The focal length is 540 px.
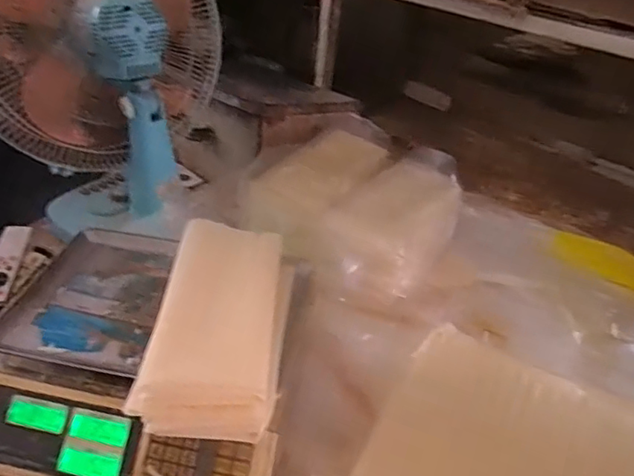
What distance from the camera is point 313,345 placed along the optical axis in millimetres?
699

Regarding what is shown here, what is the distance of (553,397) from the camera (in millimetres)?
656

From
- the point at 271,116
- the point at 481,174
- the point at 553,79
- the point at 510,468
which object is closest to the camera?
the point at 510,468

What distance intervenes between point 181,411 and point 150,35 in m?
0.486

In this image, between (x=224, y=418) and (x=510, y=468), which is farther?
(x=510, y=468)

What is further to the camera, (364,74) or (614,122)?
(364,74)

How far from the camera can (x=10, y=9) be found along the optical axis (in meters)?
0.738

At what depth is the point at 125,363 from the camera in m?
0.564

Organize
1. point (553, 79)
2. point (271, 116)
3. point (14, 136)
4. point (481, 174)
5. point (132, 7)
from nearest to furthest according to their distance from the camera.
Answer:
point (132, 7) → point (14, 136) → point (271, 116) → point (481, 174) → point (553, 79)

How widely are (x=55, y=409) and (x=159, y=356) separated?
167 millimetres

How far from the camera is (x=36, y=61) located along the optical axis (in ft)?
2.589

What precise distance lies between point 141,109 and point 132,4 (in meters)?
0.147

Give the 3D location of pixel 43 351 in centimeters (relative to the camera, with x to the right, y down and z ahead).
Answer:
(-29.0, 12.0, 56.1)

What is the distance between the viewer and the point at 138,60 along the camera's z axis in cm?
70.8

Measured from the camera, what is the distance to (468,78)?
1491 mm

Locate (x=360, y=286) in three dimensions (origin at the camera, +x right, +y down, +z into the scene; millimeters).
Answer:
(60, 68, 751)

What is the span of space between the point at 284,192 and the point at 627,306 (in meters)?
0.542

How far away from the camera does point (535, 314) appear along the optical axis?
77.5cm

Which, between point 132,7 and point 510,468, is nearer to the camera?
point 510,468

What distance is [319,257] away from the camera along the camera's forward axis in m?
0.800

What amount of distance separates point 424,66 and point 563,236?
765mm

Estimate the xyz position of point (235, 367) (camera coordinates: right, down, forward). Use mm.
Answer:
(-75, 118, 488)

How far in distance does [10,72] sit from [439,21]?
1.100 meters
